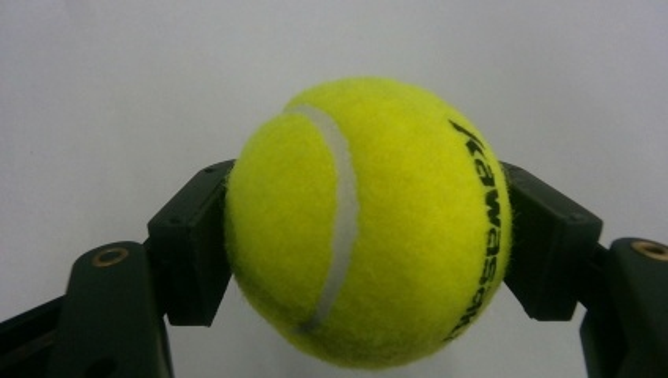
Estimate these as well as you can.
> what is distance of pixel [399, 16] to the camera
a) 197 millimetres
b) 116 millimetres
a
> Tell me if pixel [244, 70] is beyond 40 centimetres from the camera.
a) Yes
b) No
b
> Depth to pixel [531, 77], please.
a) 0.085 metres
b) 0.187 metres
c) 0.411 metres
b
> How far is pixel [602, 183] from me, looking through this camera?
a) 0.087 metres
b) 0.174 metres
b
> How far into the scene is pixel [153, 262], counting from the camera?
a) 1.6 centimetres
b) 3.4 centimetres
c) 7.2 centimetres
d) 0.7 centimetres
c
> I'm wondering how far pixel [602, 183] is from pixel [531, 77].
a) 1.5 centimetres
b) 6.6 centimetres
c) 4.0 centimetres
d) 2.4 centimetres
b
